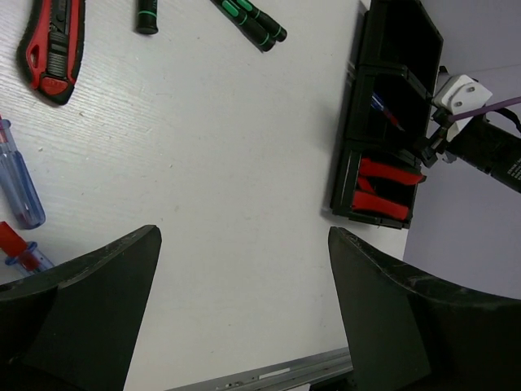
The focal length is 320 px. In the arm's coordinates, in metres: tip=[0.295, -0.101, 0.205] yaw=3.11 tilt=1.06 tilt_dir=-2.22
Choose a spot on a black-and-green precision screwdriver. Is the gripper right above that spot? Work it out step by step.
Black-and-green precision screwdriver: pixel (256, 32)
Going straight down, the gripper lands at: (96, 202)
Offset right in the picture: about 0.174 m
Offset up in the picture: about 0.187 m
Picture right, in the arm's axes = (cos(yaw), sin(yaw)) = (cos(3.11), sin(3.11)) = (-1.000, 0.032)
Picture up, in the arm's axes = (-sin(yaw), cos(yaw)) = (-0.032, -1.000)
Move = offset right * picture right + offset up * picture up = 0.174 * (-1.000, 0.032) + 0.187 * (-0.032, -1.000) = (-0.180, -0.181) m
New position = tip + move = (0.295, -0.101) + (-0.180, -0.181) = (0.115, -0.282) m
Distance to move = sqrt((-0.180)^2 + (-0.181)^2) = 0.255 m
Lined up (within 0.02 m)? 0.255 >= 0.02, so no
